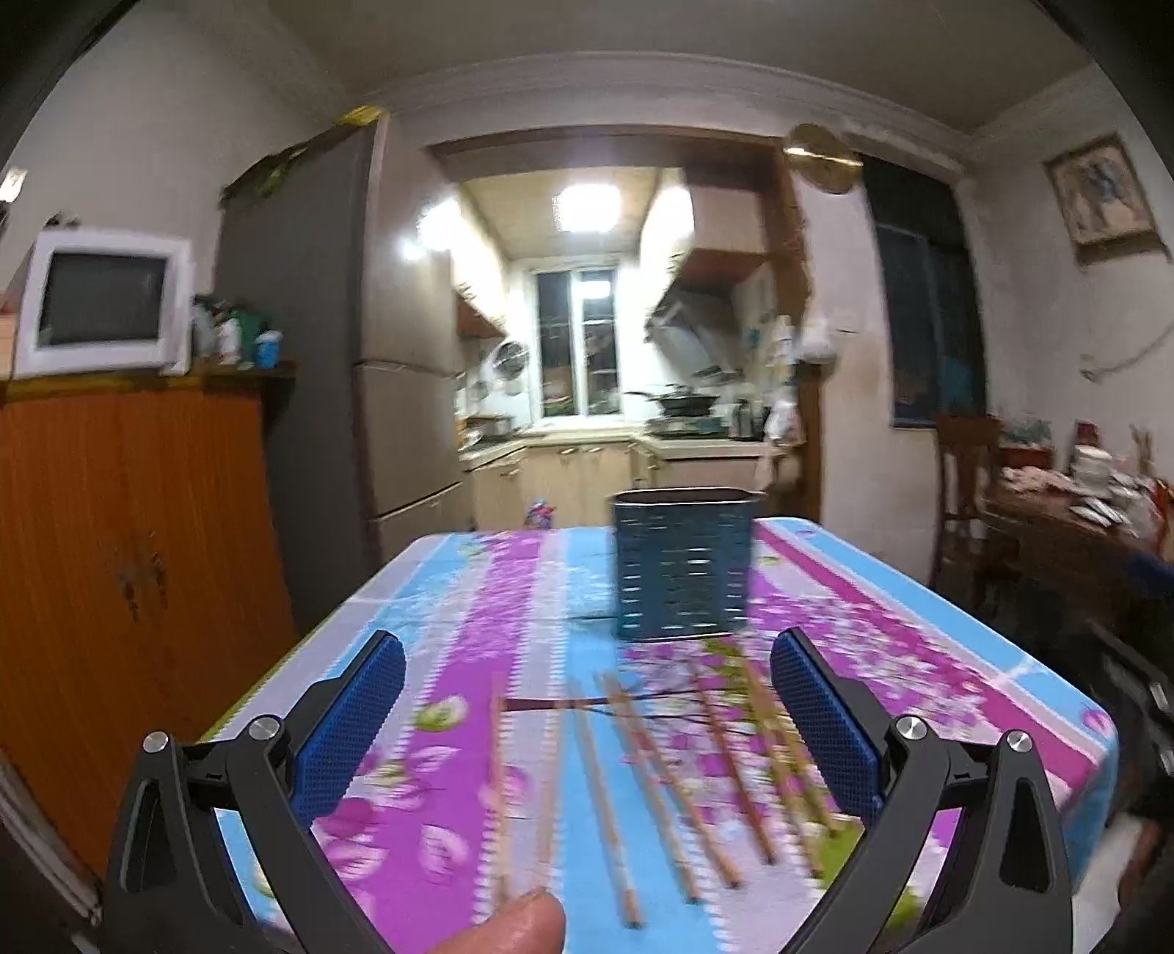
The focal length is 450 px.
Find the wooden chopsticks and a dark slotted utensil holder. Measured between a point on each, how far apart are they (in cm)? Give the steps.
Wooden chopsticks: pixel (662, 810), depth: about 22.2 cm
Dark slotted utensil holder: pixel (683, 566), depth: about 41.6 cm
Difference in the image plane: about 13.2 cm
Depth difference = 41.6 - 22.2 = 19.4 cm
Distance = sqrt(difference in the image plane^2 + depth difference^2) = sqrt(13.2^2 + 19.4^2) = 23.5 cm
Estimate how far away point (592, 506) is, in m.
3.378
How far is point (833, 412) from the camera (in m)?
1.506
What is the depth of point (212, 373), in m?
0.627
